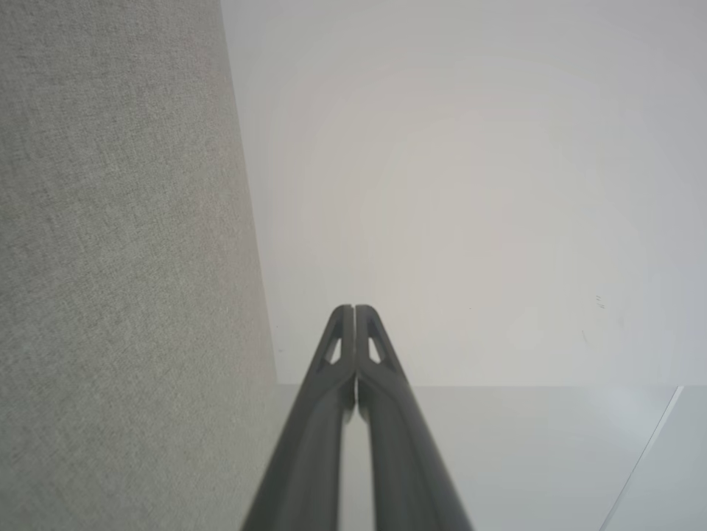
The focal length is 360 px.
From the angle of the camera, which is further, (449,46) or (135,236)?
(449,46)

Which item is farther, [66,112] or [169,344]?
[169,344]

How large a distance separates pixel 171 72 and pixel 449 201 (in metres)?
0.445

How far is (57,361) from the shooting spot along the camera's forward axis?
164mm

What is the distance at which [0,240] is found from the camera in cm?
13.7

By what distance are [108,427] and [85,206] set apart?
0.119 m

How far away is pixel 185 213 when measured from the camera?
268mm

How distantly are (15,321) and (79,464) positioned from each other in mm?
83

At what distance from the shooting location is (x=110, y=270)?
0.193m

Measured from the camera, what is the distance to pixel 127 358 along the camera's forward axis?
0.207 metres

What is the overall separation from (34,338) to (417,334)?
0.628 meters

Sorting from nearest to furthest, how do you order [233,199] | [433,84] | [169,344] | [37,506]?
[37,506], [169,344], [233,199], [433,84]

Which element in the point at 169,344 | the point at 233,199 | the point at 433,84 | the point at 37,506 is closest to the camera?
the point at 37,506

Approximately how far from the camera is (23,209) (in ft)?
0.478

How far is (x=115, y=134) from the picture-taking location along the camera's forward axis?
194mm

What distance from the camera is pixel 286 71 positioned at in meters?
0.541

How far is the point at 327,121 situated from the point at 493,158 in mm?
265

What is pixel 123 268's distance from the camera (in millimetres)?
203

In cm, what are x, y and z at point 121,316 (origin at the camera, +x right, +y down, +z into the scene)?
(-13.0, 2.8, 20.2)

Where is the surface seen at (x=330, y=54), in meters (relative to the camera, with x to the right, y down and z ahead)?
(-0.034, -0.310, 0.520)

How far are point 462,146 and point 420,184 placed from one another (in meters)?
0.087

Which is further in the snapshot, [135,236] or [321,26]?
[321,26]

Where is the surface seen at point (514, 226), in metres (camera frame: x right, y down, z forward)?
(0.266, -0.064, 0.592)
